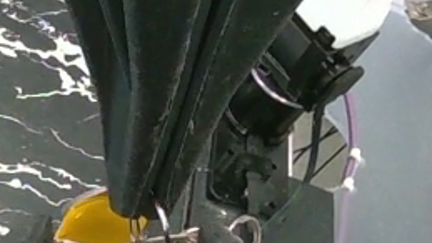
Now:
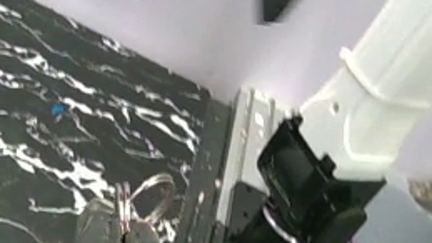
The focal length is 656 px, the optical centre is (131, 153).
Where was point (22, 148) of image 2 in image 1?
[1, 32]
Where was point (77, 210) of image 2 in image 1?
[65, 91]
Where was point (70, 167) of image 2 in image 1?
[53, 44]
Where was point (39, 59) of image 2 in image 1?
out of view
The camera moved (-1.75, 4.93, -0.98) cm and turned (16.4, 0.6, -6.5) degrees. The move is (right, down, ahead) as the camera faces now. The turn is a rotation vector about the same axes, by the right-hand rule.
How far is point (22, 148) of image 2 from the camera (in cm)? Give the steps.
Match in image 1: (1, 32)
Lens distortion: small
Without the rotation = (1, 32) rotated by (-16.4, -0.6, 6.5) degrees = (-1, 207)
Disparity in y = 207 - 148 = 59 px
Pixels from centre = 207 - 153 = 54 px
Depth = (focal length * move down - pixels from centre * move ahead) / disparity = (656 * 4.93 - 54 * (-0.98)) / 59 = (3234.08 - (-52.92)) / 59 = 3287 / 59 = 55.7 cm
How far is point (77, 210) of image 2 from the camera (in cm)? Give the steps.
Match in image 1: (65, 91)
Lens distortion: small
Without the rotation = (65, 91) rotated by (-16.4, -0.6, 6.5) degrees = (54, 272)
Disparity in y = 272 - 210 = 62 px
Pixels from centre = 272 - 153 = 119 px
Depth = (focal length * move down - pixels from centre * move ahead) / disparity = (656 * 4.93 - 119 * (-0.98)) / 62 = (3234.08 - (-116.62)) / 62 = 3350.7 / 62 = 54.0 cm
